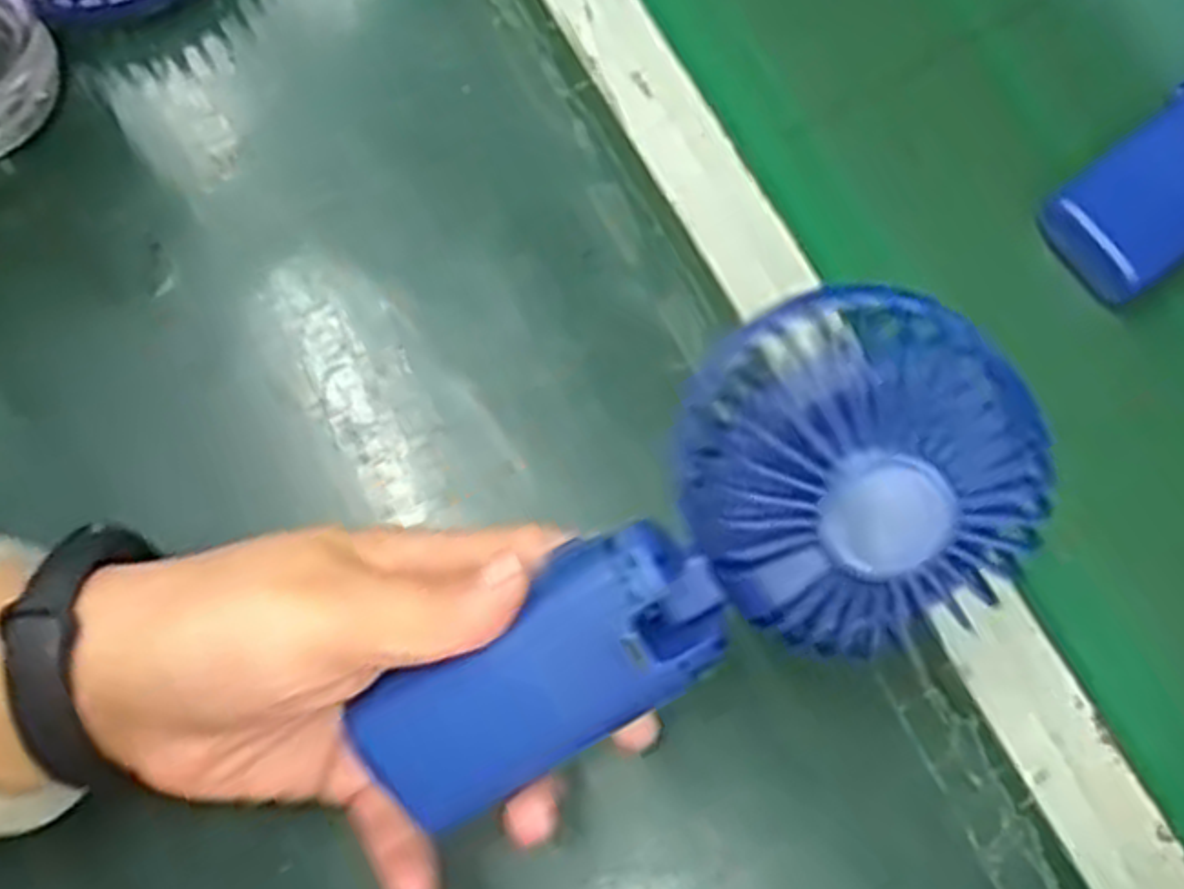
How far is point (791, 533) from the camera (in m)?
0.300
